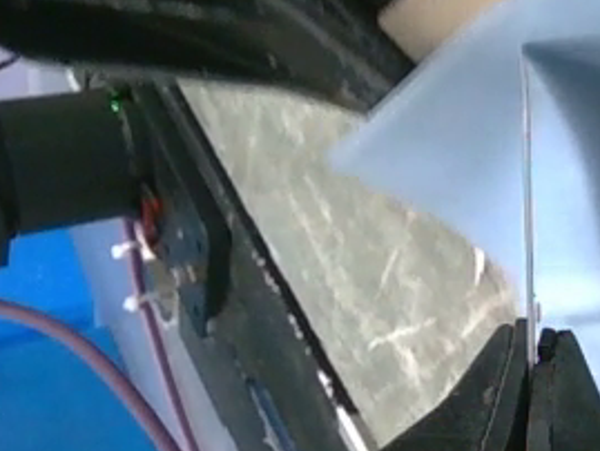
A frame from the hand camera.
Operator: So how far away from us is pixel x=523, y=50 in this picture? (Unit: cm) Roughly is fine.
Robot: 16 cm from the camera.
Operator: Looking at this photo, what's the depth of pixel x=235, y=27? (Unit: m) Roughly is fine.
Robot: 0.18 m.
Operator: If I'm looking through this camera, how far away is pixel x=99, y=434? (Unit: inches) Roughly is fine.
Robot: Looks like 26 in.
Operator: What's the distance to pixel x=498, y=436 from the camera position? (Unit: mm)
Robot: Estimated at 96 mm.
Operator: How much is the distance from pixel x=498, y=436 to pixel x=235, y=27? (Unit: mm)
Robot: I get 107 mm.
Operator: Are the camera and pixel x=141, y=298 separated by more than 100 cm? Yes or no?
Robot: No
